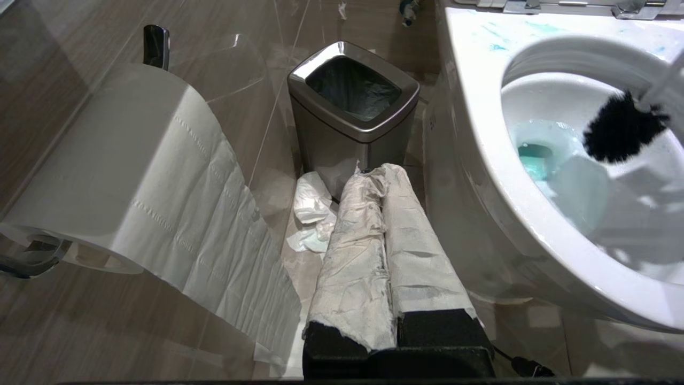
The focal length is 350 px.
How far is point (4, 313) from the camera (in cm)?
19.4
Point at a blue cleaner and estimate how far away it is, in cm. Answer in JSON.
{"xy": [534, 161], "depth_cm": 67.1}
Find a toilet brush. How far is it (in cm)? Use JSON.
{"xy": [620, 129], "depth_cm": 57.0}
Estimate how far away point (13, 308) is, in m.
0.199
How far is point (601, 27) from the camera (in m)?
0.541
